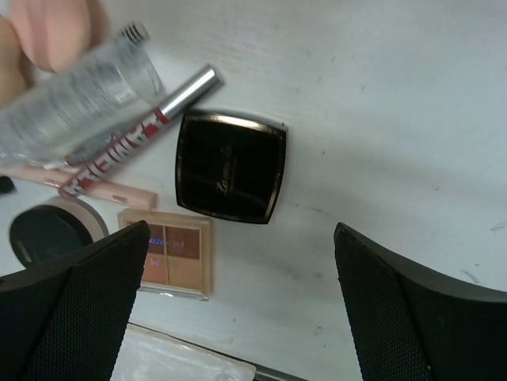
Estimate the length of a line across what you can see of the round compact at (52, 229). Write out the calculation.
True span ~ 6.4 cm
Endpoints: (12, 249), (94, 210)
Span in pixels = sqrt((94 - 12)**2 + (249 - 210)**2) = 91 px
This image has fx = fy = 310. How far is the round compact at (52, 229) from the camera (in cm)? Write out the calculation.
Depth = focal length * true span / span in pixels = 310 * 6.4 / 91 = 21.8 cm
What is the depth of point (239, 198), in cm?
19.7
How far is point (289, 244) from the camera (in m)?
0.222
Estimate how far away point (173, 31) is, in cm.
18.1
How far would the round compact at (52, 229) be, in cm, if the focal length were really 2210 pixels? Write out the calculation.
Depth = focal length * true span / span in pixels = 2210 * 6.4 / 91 = 155.4 cm
